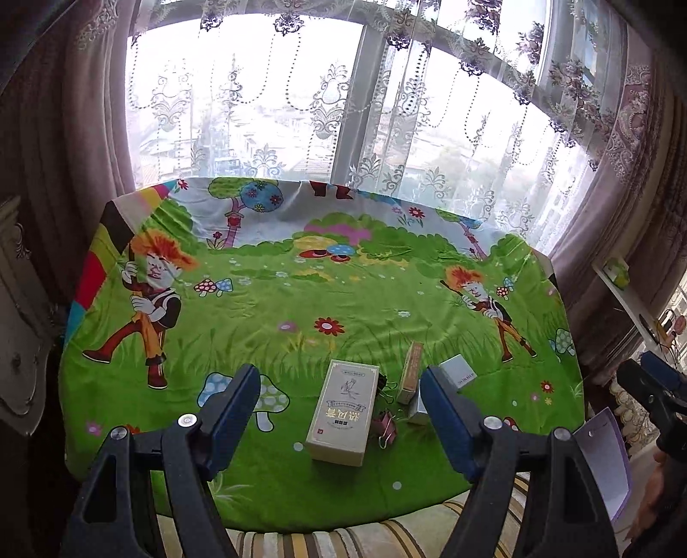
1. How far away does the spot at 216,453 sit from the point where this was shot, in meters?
0.06 m
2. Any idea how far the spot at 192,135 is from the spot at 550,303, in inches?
36 in
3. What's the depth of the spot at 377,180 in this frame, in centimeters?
64 cm
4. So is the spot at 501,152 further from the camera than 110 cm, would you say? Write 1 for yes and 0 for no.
0
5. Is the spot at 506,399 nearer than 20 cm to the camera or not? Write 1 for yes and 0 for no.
0
